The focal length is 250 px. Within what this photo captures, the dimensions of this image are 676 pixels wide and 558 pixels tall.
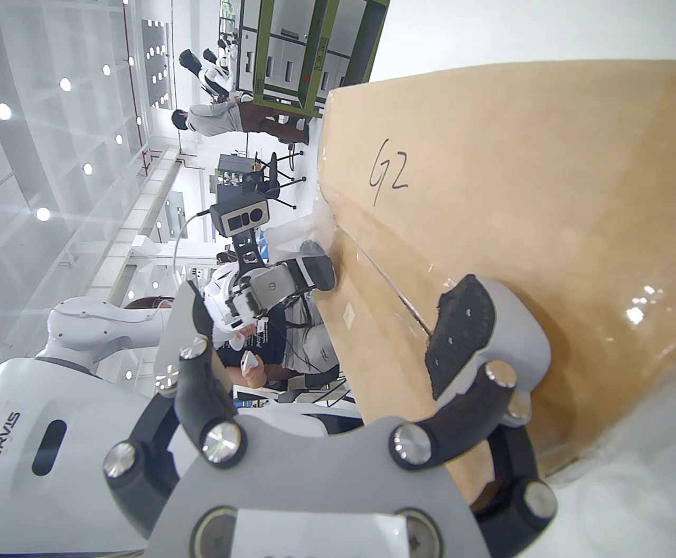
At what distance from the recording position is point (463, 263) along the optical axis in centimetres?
11.3

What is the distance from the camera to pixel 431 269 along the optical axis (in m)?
0.132

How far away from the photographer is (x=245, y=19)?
1.418 meters

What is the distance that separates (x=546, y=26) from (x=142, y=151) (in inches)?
303.17

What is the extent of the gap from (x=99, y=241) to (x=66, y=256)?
2.682 ft

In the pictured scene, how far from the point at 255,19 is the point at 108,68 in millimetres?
5402

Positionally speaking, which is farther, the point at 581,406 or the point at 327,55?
the point at 327,55

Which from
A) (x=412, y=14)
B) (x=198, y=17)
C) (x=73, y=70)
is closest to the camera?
(x=412, y=14)

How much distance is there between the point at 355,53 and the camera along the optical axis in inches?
59.39

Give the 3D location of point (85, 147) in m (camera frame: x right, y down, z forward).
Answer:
(-4.380, -2.244, 4.186)

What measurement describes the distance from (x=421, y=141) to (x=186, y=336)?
13.9 cm

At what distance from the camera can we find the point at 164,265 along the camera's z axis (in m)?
5.450

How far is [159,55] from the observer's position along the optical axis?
4.907 m

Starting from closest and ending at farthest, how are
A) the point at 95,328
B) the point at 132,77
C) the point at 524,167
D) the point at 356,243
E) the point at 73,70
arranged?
1. the point at 524,167
2. the point at 356,243
3. the point at 95,328
4. the point at 73,70
5. the point at 132,77

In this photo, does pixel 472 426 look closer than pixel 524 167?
Yes

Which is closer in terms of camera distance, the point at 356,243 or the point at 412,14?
the point at 356,243

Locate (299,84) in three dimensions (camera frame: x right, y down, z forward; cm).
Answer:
(-21.9, -129.5, 168.4)

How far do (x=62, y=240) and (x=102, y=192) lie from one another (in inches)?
53.35

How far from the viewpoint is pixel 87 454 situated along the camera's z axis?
31.4cm

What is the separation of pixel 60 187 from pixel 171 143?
9.357 ft

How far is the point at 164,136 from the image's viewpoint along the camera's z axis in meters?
5.879

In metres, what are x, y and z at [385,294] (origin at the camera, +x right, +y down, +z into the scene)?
(0.038, 0.016, 0.176)

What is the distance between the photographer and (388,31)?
43.2cm
